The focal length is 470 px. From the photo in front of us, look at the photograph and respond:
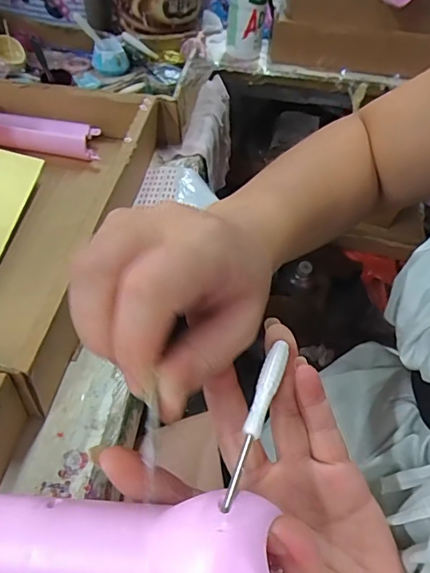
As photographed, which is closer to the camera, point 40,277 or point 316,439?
point 316,439

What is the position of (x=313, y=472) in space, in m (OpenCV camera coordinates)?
(0.044, 0.084, 0.208)

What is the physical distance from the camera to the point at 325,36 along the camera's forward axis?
655mm

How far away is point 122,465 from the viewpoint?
17.9 centimetres

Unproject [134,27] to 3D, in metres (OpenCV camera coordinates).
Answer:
(-0.106, -0.340, 0.633)

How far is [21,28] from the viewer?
0.635m

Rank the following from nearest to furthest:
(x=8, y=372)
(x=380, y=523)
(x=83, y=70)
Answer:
(x=380, y=523)
(x=8, y=372)
(x=83, y=70)

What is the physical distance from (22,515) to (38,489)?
0.396ft

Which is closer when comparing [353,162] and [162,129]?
[353,162]

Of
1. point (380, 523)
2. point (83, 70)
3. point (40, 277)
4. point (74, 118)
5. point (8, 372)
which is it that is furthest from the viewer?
point (83, 70)

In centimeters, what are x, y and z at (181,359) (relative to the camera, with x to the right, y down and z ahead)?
(-1.2, 2.6, 16.3)

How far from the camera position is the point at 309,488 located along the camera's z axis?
0.674 feet

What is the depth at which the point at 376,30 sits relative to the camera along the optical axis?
632mm

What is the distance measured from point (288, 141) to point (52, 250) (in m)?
0.650

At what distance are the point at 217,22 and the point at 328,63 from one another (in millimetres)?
196

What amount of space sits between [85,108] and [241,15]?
0.283 m

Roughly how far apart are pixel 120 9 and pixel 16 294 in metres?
0.450

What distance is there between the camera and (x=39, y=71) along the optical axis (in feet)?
1.987

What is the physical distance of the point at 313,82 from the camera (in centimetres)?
67.9

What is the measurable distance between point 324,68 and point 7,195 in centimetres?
48.2

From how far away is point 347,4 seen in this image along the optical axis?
2.067 feet

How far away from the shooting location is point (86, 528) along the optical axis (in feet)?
0.521

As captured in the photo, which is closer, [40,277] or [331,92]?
[40,277]
